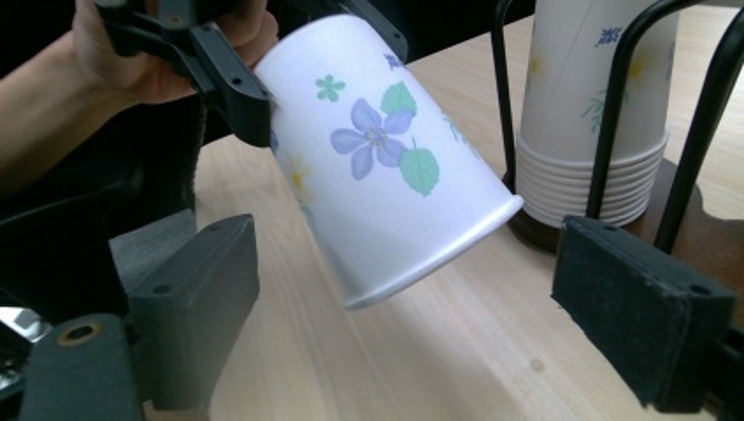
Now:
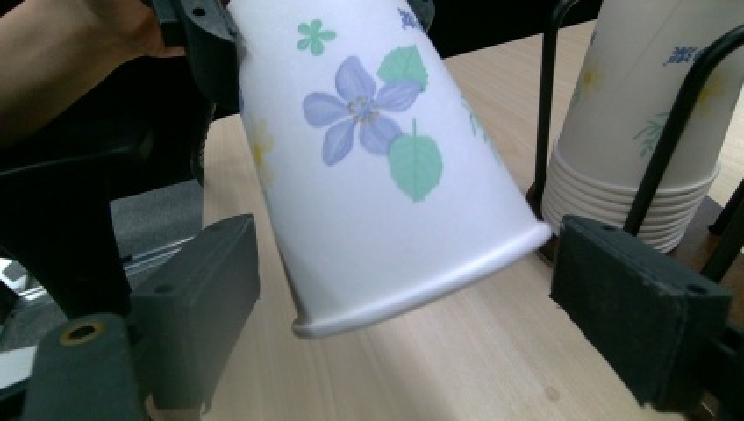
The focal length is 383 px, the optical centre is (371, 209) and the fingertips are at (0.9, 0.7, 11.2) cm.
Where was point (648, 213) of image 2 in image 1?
[607, 184]
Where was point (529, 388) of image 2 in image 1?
[515, 362]
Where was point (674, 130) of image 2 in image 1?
[614, 105]
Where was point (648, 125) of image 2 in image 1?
[592, 103]
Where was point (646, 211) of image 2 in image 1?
[605, 183]
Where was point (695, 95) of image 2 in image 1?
[625, 71]
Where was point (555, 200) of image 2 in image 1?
[526, 184]
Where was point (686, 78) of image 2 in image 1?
[614, 56]
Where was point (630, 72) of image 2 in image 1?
[568, 56]
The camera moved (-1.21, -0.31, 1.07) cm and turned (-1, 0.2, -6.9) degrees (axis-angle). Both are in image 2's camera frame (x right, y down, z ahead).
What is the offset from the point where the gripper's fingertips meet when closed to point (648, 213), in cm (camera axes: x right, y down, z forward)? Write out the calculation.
Same point in image 1: (607, 184)
Lens distortion: small
Corrected for the turn = (607, 184) rotated by (1, -0.2, 6.9) degrees = (607, 206)
Shift in x = 607 − 648 = -41 px
Pixels from centre = 607 − 371 = 236 px
Depth = (focal length × move right − pixels from centre × move ahead) / shift = (383 × (-1.21) − 236 × 1.07) / (-41) = (-463.43 − 252.52) / (-41) = -715.95 / (-41) = 17.5 cm
Right of the camera = (x − centre x) × depth / focal length = (648 − 371) × 17.5 / 383 = 12.7 cm
Down from the camera = (y − centre y) × depth / focal length = (213 − 209) × 17.5 / 383 = 0.2 cm
Offset = (right, down, depth) − fingertips = (12.7, 0.2, 17.5) − (0.9, 0.7, 11.2) = (11.8, -0.5, 6.3) cm
Is that point where the fingertips would close? no
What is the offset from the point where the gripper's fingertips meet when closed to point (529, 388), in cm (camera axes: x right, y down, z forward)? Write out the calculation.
Same point in image 1: (515, 362)
Lens distortion: small
Corrected for the turn = (515, 362) rotated by (1, -0.2, 6.9) degrees = (494, 370)
Shift in x = 494 − 529 = -35 px
Pixels from centre = 494 − 371 = 123 px
Depth = (focal length × move right − pixels from centre × move ahead) / shift = (383 × (-1.21) − 123 × 1.07) / (-35) = (-463.43 − 131.61) / (-35) = -595.04 / (-35) = 17.0 cm
Right of the camera = (x − centre x) × depth / focal length = (529 − 371) × 17.0 / 383 = 7.0 cm
Down from the camera = (y − centre y) × depth / focal length = (388 − 209) × 17.0 / 383 = 7.9 cm
Offset = (right, down, depth) − fingertips = (7.0, 7.9, 17.0) − (0.9, 0.7, 11.2) = (6.1, 7.2, 5.8) cm
Is that point where the fingertips would close? no
